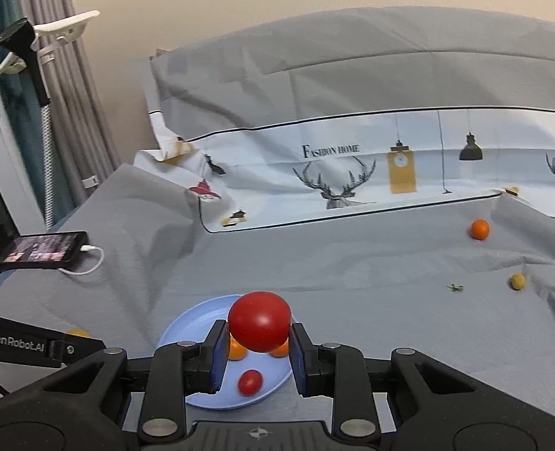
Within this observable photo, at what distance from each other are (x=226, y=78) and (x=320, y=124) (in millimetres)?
250

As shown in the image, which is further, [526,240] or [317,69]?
[317,69]

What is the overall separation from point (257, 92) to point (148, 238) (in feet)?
1.363

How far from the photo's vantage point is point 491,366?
1.107ft

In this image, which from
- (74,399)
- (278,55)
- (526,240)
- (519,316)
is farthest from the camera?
(278,55)

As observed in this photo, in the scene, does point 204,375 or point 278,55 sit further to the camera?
point 278,55

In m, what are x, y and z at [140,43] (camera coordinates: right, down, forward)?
(-0.427, -0.594, 0.908)

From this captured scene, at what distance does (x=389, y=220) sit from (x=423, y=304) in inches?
8.81

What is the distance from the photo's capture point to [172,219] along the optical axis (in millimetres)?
613

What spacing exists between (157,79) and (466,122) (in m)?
0.742

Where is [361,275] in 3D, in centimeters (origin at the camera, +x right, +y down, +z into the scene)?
(13.6, 7.9, 53.3)

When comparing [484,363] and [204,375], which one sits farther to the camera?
[484,363]

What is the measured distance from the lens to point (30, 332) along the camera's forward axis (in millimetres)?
127

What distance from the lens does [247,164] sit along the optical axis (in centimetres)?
78.5

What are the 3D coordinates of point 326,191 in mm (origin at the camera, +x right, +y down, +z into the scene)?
(115, -80, 778)

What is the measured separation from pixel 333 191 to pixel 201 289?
38.6 cm

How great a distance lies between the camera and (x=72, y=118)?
892 millimetres

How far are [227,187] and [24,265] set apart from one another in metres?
0.506

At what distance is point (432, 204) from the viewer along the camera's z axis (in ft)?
2.080

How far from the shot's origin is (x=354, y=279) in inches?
20.78

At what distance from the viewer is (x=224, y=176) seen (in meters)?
0.796

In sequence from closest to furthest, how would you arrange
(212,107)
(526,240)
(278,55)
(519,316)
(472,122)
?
(519,316), (526,240), (472,122), (278,55), (212,107)

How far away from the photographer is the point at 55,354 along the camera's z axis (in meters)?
0.136
